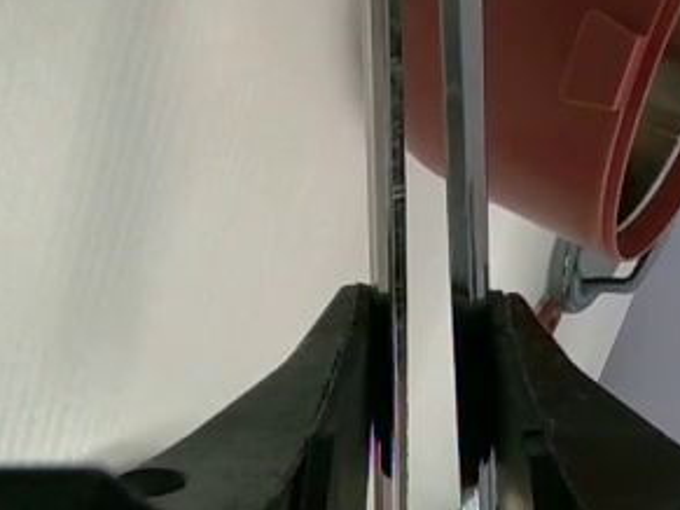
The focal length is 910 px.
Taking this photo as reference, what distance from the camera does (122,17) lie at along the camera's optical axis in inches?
8.36

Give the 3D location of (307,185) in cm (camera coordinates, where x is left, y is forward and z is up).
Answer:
(1.0, 30.8, 2.3)

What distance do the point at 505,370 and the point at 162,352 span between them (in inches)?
7.68

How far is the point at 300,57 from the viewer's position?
0.894 ft

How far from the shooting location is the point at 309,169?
1.000ft

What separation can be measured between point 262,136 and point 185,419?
0.100 meters

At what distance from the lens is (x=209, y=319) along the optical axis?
0.978 feet

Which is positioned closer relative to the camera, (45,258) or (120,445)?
(45,258)

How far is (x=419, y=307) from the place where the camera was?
16.73 inches

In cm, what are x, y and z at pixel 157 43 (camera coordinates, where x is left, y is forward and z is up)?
(4.4, 22.5, 5.2)

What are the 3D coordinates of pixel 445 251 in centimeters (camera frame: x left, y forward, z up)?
(-4.9, 42.1, 0.2)

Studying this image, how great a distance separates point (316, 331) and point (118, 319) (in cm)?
15.3

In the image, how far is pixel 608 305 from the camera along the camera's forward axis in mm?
784

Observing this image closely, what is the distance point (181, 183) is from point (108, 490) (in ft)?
0.729

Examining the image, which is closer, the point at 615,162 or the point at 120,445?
the point at 615,162

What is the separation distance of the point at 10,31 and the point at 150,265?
0.286 feet

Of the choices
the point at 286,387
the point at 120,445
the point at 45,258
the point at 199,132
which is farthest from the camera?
the point at 120,445

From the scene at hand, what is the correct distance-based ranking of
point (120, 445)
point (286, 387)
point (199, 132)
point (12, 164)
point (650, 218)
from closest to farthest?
point (286, 387) < point (12, 164) < point (199, 132) < point (120, 445) < point (650, 218)

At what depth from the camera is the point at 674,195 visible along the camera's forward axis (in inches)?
13.55

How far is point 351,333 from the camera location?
0.384ft

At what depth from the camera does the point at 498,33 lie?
9.97 inches

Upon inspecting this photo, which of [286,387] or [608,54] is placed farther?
[608,54]

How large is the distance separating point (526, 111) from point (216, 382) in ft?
0.462
